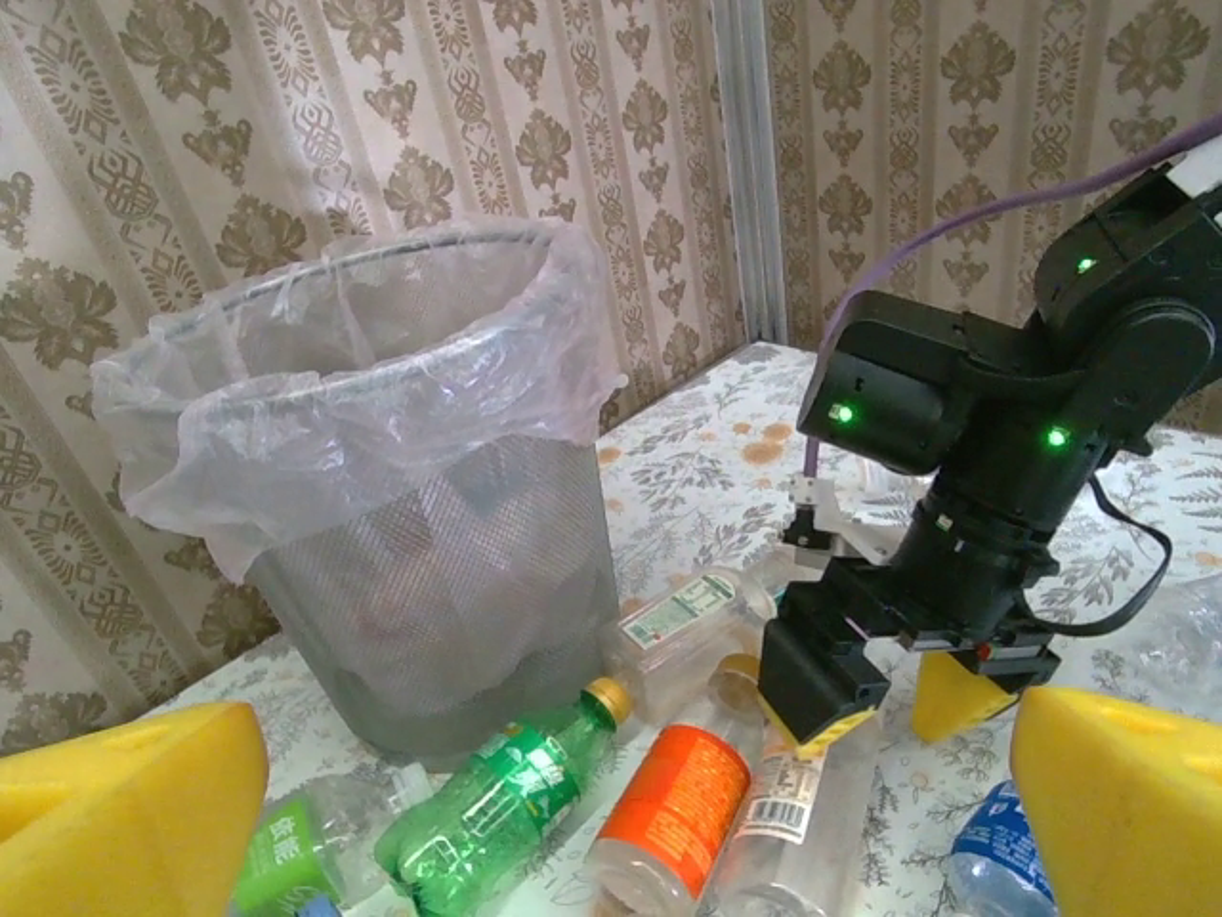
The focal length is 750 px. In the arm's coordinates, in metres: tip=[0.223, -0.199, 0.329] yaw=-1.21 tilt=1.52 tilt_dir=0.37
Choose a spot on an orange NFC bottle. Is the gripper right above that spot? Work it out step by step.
Orange NFC bottle: at (659, 841)
Where the gripper would land: below the image
Error right in the image ≈ -0.033 m
Error up in the image ≈ 0.156 m
Image right, in the arm's axes = (cos(yaw), sin(yaw)) = (cos(-1.21), sin(-1.21)) = (0.353, -0.936)
Image up, in the arm's axes = (-sin(yaw), cos(yaw)) = (0.936, 0.353)
Move = error right × image right + error up × image up = -0.033 × (0.353, -0.936) + 0.156 × (0.936, 0.353) = (0.134, 0.086) m
New position = tip + move = (0.223, -0.199) + (0.134, 0.086) = (0.357, -0.113) m
Length of the move = √(0.134² + 0.086²) = 0.159 m
Lined up (within 0.02 m)? 0.159 ≥ 0.02, so no
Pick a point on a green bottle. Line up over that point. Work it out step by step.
Green bottle: at (455, 849)
Where the gripper would land: below the image
Error right in the image ≈ -0.140 m
Error up in the image ≈ 0.172 m
Image right, in the arm's axes = (cos(yaw), sin(yaw)) = (cos(-1.21), sin(-1.21)) = (0.353, -0.936)
Image up, in the arm's axes = (-sin(yaw), cos(yaw)) = (0.936, 0.353)
Move = error right × image right + error up × image up = -0.140 × (0.353, -0.936) + 0.172 × (0.936, 0.353) = (0.112, 0.192) m
New position = tip + move = (0.223, -0.199) + (0.112, 0.192) = (0.335, -0.007) m
Length of the move = √(0.112² + 0.192²) = 0.222 m
Already lined up (within 0.02 m)? 0.222 ≥ 0.02, so no
